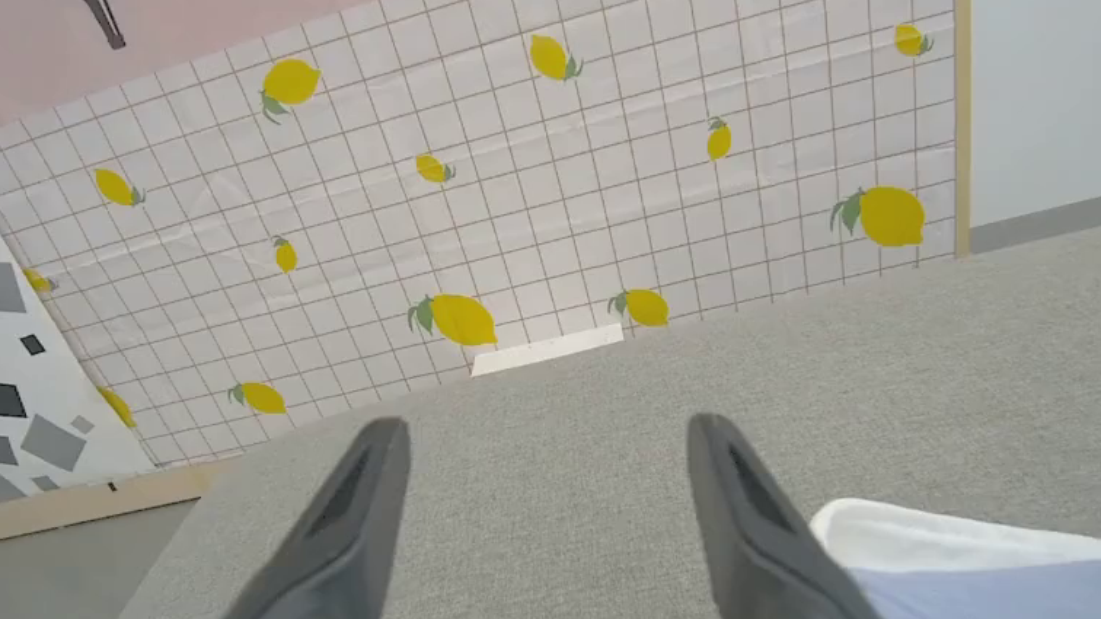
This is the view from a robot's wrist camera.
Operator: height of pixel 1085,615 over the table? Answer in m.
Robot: Its height is 0.000 m.
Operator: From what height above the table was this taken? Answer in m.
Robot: The camera is at 0.223 m.
